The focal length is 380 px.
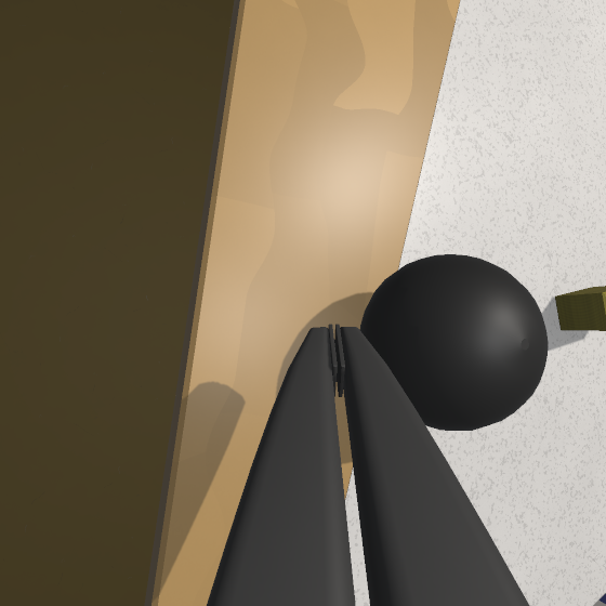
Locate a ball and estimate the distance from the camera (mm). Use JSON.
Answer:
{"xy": [458, 339], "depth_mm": 116}

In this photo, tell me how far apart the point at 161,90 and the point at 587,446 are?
0.961 metres

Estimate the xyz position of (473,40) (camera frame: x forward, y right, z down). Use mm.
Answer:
(210, 94, -145)

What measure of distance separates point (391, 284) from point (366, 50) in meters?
0.122

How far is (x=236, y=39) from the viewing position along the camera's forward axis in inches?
6.29

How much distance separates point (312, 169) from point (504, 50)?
150 millimetres

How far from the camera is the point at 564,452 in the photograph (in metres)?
0.219

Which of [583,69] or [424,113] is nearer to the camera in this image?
[424,113]

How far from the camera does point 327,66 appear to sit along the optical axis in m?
0.174

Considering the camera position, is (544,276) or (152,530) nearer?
(544,276)

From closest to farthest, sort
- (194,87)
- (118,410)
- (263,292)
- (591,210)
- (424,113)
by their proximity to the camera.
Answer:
(263,292) < (424,113) < (591,210) < (118,410) < (194,87)

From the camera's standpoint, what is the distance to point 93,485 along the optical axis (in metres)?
0.753

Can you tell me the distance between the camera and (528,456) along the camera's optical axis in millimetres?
208

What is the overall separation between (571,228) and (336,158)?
0.162 metres

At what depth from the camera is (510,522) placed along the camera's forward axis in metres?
0.200

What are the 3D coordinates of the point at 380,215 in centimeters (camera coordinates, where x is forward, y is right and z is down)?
(18.1, 3.7, -4.1)

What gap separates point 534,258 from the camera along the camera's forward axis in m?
0.219

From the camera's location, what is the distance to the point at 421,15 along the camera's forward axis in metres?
0.197

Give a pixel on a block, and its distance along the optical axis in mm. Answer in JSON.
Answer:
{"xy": [582, 310], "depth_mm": 210}
